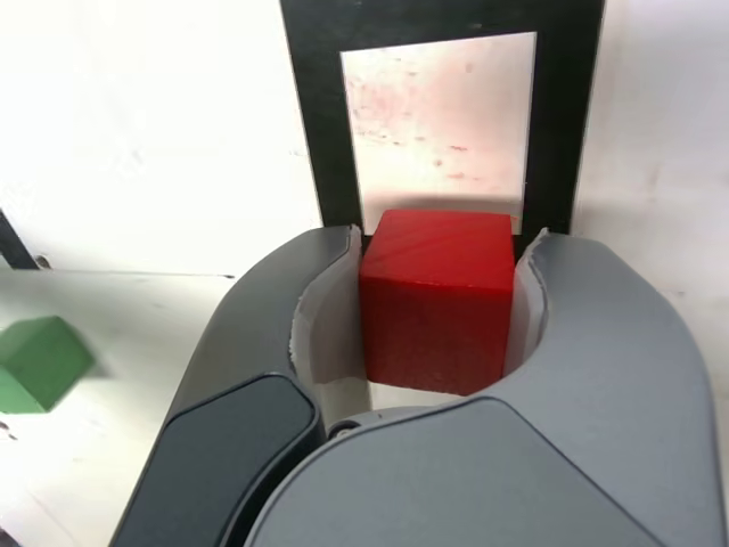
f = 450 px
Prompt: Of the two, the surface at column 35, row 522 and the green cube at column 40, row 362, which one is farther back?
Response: The surface at column 35, row 522.

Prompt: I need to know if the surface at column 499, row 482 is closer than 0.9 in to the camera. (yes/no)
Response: No

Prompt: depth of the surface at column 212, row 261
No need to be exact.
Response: It's about 8 in away.

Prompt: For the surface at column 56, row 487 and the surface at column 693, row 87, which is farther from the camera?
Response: The surface at column 56, row 487, by depth.

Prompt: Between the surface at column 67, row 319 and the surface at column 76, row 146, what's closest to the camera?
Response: Going with the surface at column 76, row 146.

